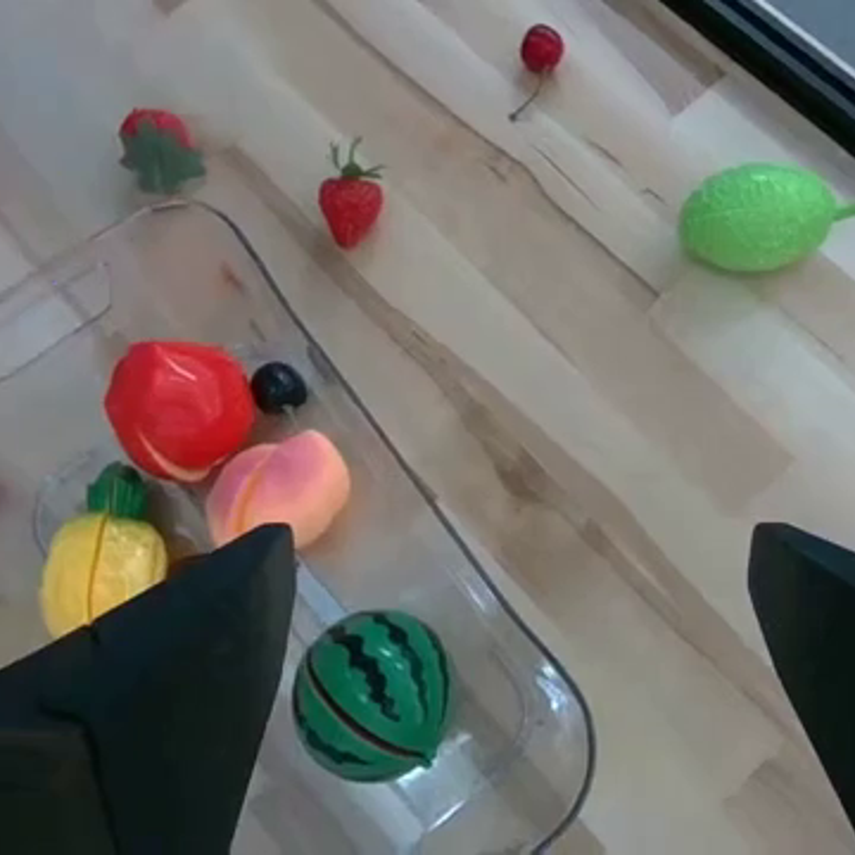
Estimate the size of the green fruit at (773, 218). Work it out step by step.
Actual size ≈ 7.0 cm
Edges: (680, 218), (839, 218)
Apparent size = 839 - 680 = 159 px
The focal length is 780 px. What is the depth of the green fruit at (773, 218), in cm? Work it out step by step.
Depth = focal length * actual size / apparent size = 780 * 7.0 / 159 = 34.3 cm
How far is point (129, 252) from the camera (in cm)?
39.8
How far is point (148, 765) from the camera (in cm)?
6.5
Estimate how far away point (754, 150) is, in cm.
39.6
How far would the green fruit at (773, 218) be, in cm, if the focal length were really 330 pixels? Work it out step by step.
Depth = focal length * actual size / apparent size = 330 * 7.0 / 159 = 14.5 cm
